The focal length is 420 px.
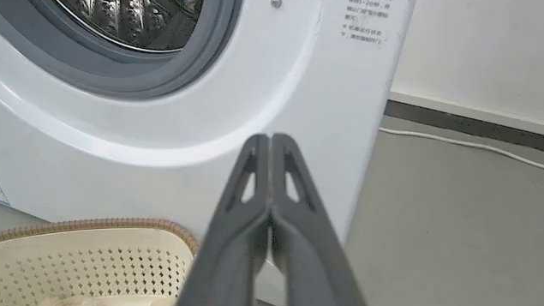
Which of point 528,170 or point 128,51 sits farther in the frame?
point 528,170

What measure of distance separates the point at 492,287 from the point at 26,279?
0.69 m

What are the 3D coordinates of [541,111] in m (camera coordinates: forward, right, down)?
(0.854, 0.548, -0.084)

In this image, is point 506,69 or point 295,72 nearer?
point 295,72

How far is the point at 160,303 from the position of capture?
588mm

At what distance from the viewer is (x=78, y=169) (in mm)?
542

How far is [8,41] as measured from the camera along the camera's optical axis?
461 millimetres

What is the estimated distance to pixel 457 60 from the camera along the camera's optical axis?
84.3 cm

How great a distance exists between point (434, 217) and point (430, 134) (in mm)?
231

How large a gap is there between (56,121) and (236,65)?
0.28 m

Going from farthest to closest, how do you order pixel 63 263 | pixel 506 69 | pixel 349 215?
pixel 506 69
pixel 63 263
pixel 349 215

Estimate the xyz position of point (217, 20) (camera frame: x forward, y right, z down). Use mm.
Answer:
(354, -48, -115)

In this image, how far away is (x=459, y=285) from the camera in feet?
2.24

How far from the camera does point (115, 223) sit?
53.5cm

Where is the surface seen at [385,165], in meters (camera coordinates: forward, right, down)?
(0.871, 0.232, 0.025)

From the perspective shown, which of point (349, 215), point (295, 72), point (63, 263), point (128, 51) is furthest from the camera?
point (63, 263)

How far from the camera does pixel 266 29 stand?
13.66 inches

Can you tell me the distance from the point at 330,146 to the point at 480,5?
0.57 meters

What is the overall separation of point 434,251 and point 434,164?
0.22 metres

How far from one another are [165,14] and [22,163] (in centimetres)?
31.2

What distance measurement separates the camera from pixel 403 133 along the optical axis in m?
0.94

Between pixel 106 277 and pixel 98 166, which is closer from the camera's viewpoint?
pixel 98 166

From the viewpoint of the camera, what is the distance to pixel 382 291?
2.184ft
